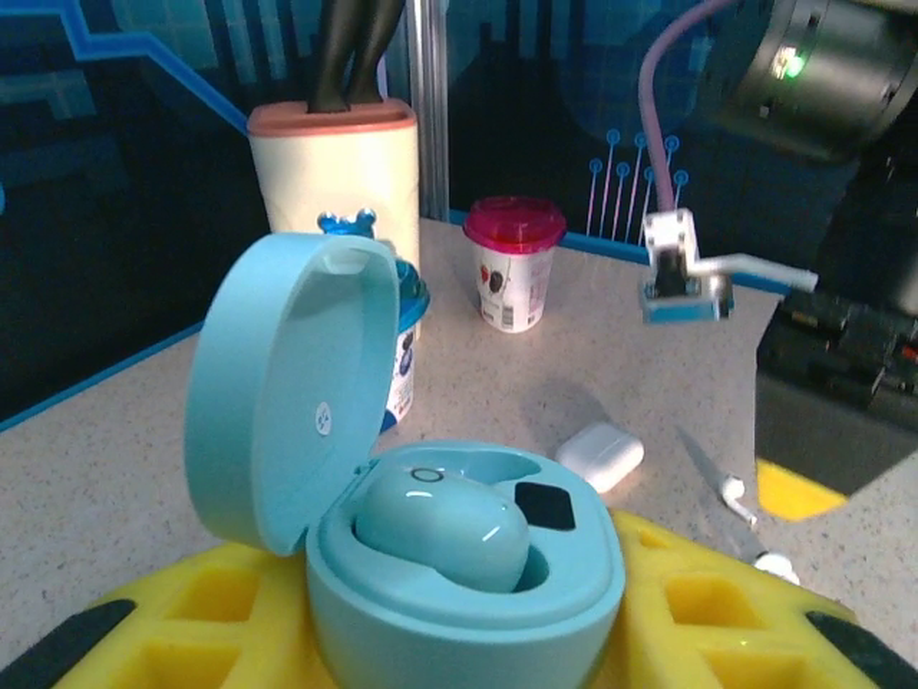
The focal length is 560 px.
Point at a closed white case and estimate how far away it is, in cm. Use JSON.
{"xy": [600, 455], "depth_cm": 37.4}
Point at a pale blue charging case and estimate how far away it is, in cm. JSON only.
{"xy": [466, 642], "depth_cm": 5.1}
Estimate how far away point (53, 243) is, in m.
0.465
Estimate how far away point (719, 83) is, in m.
0.223
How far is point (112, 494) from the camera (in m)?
0.377
